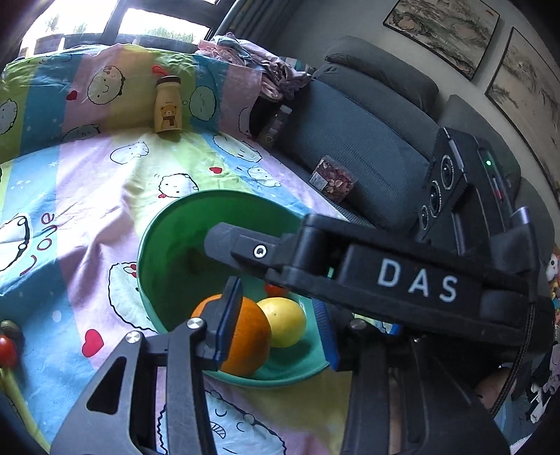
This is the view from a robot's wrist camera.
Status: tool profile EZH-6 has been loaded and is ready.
How far is the green bowl seen at <165, 252> from me, looking through this camera (cm)? Answer: 19.9 cm
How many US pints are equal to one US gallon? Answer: Eight pints
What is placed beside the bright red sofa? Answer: The sofa in view is dark grey or black, not bright red.
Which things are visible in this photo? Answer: A bowl containing fruit, a patterned sheet, a bottle, a sofa, framed pictures and a black gripper are visible.
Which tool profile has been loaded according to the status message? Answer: EZH-6
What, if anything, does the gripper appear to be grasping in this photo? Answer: Nothing appears to be grasped
